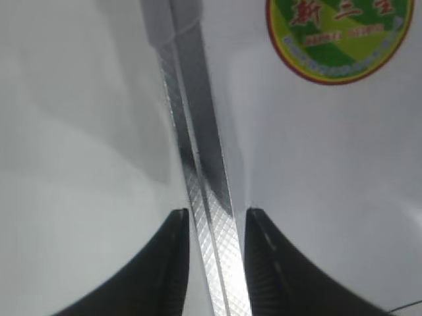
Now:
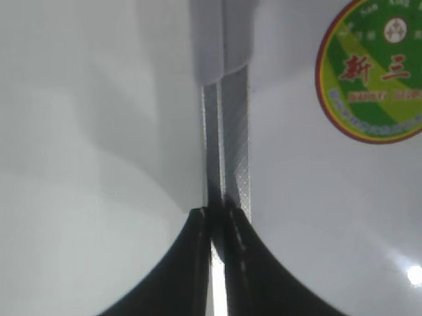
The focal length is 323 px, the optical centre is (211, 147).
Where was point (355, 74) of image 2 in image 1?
[305, 18]
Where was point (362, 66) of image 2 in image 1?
[312, 9]
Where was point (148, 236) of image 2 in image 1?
[134, 201]
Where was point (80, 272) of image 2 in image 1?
[77, 242]
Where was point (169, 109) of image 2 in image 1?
[134, 77]
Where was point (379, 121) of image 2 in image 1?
[337, 62]
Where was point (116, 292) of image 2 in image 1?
[114, 257]
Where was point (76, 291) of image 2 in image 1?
[76, 261]
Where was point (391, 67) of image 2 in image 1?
[341, 6]
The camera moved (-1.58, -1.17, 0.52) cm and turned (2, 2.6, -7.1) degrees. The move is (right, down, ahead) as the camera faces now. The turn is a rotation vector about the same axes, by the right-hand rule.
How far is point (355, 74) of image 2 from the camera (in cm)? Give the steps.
In image 1: (305, 18)
Lens distortion: small
With the camera's turn undone = (305, 18) rotated by (-2, -2.6, 7.1) degrees = (302, 44)
Shift in x = 302 - 355 = -53 px
Pixels from centre = 302 - 211 = 91 px
Depth = (focal length * move right - pixels from centre * move ahead) / shift = (323 * (-1.58) - 91 * 0.52) / (-53) = (-510.34 - 47.32) / (-53) = -557.66 / (-53) = 10.5 cm
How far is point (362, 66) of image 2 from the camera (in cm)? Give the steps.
In image 1: (312, 9)
Lens distortion: small
With the camera's turn undone = (312, 9) rotated by (-2, -2.6, 7.1) degrees = (310, 36)
Shift in x = 310 - 362 = -52 px
Pixels from centre = 310 - 211 = 99 px
Depth = (focal length * move right - pixels from centre * move ahead) / shift = (323 * (-1.58) - 99 * 0.52) / (-52) = (-510.34 - 51.48) / (-52) = -561.82 / (-52) = 10.8 cm
